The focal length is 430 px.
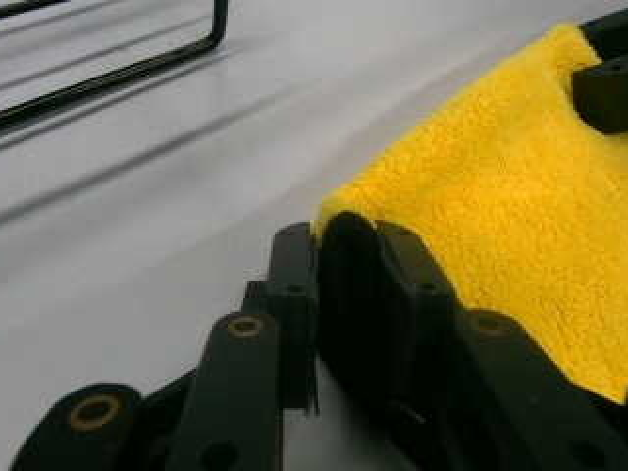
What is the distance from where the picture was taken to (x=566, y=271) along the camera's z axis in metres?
0.106

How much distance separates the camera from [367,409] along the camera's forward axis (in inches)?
3.48

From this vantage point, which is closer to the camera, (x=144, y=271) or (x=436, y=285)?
(x=436, y=285)

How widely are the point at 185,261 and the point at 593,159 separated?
0.125 m

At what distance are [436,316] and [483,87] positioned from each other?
0.276 feet

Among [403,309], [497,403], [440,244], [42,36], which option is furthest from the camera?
[42,36]

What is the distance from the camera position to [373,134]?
141 millimetres

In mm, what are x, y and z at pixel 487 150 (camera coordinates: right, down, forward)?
(48, -24, 120)

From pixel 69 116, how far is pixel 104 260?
0.046 meters

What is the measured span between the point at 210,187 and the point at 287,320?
0.194 feet

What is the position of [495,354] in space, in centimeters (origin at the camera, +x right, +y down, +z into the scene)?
(2.6, 1.7, 6.2)

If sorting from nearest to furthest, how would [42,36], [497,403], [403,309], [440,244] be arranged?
[497,403] < [403,309] < [440,244] < [42,36]

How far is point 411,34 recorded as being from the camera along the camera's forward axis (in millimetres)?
166

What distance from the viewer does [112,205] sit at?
4.37 inches

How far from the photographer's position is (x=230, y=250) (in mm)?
114

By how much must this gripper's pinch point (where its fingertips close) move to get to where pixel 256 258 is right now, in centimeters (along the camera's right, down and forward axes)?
(-2.1, -0.1, 0.1)

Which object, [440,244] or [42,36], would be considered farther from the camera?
[42,36]

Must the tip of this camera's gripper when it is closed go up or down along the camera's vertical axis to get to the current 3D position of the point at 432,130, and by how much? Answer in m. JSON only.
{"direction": "up", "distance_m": 0.035}

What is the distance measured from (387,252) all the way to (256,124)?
0.220ft

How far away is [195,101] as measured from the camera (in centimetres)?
13.0

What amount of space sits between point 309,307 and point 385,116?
0.092m

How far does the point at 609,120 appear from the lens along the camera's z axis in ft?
0.437

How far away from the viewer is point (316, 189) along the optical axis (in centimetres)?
12.8

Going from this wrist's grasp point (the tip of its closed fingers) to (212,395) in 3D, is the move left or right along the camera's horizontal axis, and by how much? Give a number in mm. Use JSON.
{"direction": "left", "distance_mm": 19}

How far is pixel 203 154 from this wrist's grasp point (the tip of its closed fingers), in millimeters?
50

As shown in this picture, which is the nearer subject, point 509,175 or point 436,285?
point 436,285

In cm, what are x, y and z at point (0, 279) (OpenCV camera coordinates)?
(-7.4, 1.0, 9.7)
